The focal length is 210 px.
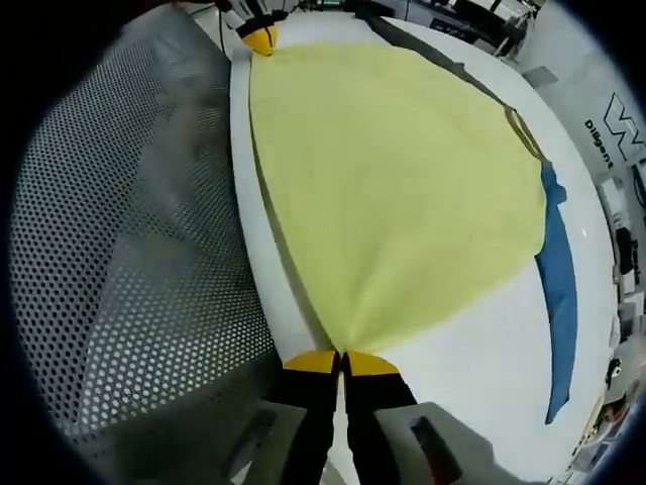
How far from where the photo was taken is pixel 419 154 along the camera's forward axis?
0.510 feet

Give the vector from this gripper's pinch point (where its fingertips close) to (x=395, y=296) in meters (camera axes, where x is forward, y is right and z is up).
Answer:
(0.001, 0.026, 0.028)

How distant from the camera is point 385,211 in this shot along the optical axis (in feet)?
0.46

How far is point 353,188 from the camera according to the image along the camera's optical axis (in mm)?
144

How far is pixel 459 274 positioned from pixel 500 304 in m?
0.06

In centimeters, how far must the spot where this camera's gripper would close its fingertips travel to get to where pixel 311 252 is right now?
6.2

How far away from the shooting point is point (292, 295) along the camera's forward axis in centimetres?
12.3

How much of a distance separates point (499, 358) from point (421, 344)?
93mm

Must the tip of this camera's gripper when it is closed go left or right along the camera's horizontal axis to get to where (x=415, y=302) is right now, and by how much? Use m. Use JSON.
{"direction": "right", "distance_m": 0.041}

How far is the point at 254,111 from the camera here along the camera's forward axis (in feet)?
0.49

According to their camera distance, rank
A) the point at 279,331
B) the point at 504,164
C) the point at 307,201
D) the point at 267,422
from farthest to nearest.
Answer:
the point at 504,164
the point at 307,201
the point at 279,331
the point at 267,422

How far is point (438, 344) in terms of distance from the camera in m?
0.13

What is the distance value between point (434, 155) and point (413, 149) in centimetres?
2.1

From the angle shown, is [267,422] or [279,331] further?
[279,331]

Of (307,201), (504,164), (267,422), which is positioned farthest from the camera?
(504,164)

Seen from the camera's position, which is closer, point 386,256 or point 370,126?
point 386,256

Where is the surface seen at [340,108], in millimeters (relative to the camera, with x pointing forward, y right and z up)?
(160, 5, 130)

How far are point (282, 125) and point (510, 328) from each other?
269mm

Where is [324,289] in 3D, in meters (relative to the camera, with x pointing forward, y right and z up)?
(0.126, -0.006, -0.021)

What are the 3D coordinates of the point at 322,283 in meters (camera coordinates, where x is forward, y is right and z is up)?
(0.127, -0.007, -0.018)

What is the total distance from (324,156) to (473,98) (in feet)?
0.83

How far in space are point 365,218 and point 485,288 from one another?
0.364ft

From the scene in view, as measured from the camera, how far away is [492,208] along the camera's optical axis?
0.15m

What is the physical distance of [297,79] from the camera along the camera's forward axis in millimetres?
165

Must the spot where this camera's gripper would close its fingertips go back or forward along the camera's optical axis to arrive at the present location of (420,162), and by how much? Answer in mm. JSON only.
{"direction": "forward", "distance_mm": 26}

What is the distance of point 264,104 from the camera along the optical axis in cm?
15.3
